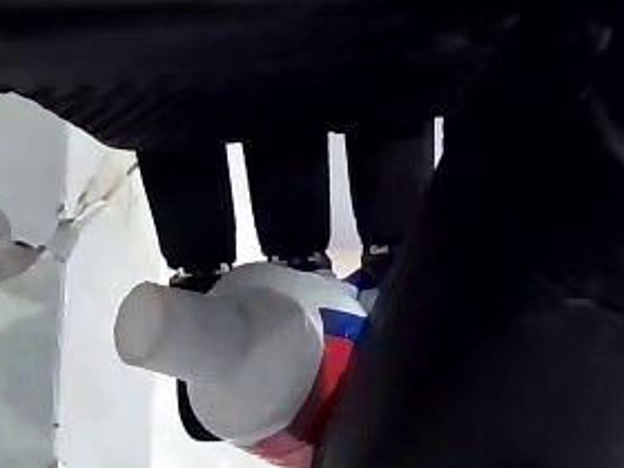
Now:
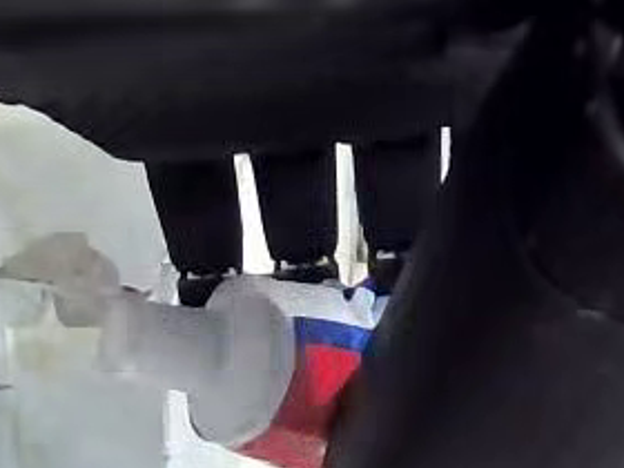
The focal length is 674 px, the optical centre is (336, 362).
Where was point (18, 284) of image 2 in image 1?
out of view
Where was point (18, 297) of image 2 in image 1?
out of view
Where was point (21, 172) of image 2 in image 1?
out of view
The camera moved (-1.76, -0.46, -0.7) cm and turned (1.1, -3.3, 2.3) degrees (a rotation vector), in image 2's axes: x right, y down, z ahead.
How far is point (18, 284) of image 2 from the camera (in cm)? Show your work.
Match in image 1: out of view, so can't triangulate
Depth by eye ≈ 22.5 cm
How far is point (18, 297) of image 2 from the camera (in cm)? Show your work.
Match in image 1: out of view, so can't triangulate
Depth by eye ≈ 22.5 cm
